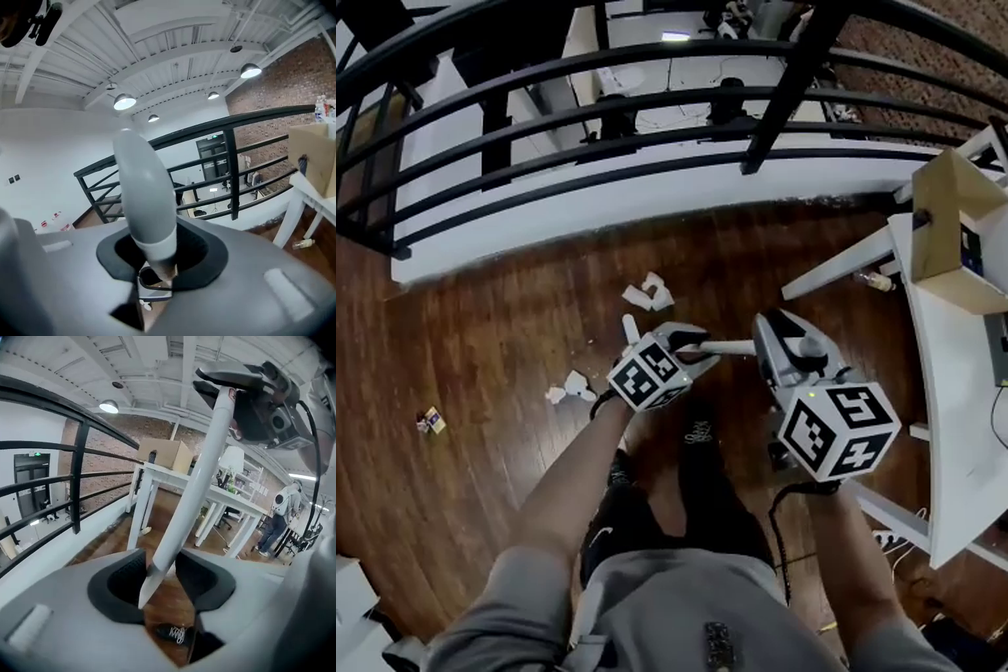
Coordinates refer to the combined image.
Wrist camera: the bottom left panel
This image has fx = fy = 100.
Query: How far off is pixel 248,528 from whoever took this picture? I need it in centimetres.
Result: Around 54.6 cm.
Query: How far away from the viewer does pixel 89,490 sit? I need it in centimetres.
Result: That's 361.7 cm.
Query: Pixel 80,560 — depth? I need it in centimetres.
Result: That's 51.2 cm.
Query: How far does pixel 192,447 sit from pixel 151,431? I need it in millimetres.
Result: approx 1544 mm
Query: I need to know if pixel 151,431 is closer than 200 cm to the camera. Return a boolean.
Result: false
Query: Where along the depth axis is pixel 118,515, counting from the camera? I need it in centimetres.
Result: Maybe 114.7 cm.
